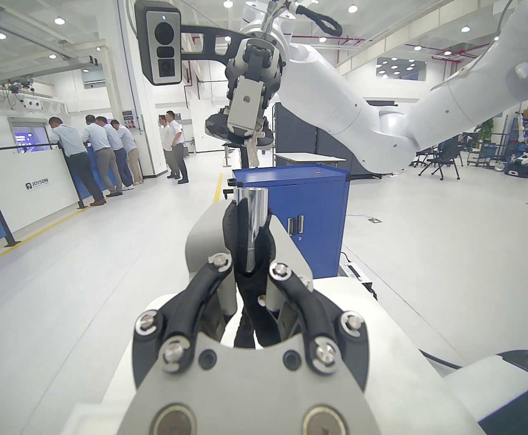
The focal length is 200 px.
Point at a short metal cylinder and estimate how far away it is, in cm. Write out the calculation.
Pixel: (252, 198)
Opposite edges: (252, 187), (252, 271)
Size in the image = 271 - 187 = 84 px
Actual size ≈ 4.7 cm
Depth = focal length · actual size / size in the image = 200 · 4.7 / 84 = 11.2 cm
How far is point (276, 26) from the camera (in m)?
0.220
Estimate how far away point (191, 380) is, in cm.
5.4
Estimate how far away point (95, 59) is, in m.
4.239
